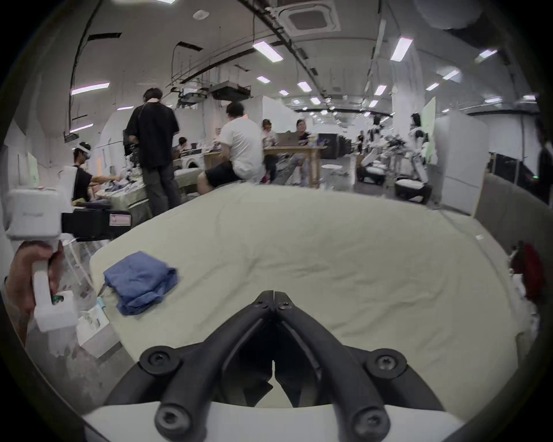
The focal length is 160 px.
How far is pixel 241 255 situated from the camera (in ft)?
1.526

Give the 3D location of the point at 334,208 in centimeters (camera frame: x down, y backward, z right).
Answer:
(-6.4, -77.1, 28.6)

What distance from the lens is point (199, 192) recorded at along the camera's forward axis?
156.2 cm

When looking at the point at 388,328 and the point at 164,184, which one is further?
the point at 164,184

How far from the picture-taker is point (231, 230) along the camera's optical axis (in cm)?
61.2

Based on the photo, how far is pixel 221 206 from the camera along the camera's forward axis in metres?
0.847

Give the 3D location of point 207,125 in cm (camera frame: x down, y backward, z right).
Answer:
(-442.9, -632.7, -317.5)

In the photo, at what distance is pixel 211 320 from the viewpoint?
0.274 meters

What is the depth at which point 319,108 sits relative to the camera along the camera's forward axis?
6.652 metres

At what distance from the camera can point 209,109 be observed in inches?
233.98

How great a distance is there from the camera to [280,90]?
6362 millimetres

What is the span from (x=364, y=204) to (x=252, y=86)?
26.123 feet

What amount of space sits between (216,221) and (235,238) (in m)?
0.185

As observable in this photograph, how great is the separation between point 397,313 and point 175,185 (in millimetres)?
1885

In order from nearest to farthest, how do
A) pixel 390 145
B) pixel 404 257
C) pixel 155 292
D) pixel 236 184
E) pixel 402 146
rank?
pixel 155 292 → pixel 404 257 → pixel 236 184 → pixel 402 146 → pixel 390 145

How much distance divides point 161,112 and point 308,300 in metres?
1.746

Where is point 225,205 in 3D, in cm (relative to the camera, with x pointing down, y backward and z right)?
(-8.3, -85.5, -27.7)

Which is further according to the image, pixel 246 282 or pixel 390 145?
pixel 390 145

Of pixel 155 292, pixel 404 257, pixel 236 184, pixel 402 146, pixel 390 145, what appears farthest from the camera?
pixel 390 145

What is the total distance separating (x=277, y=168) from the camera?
9.118 feet

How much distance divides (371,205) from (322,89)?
8.319 metres

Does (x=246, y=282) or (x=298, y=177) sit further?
(x=298, y=177)

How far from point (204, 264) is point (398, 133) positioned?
6233 millimetres
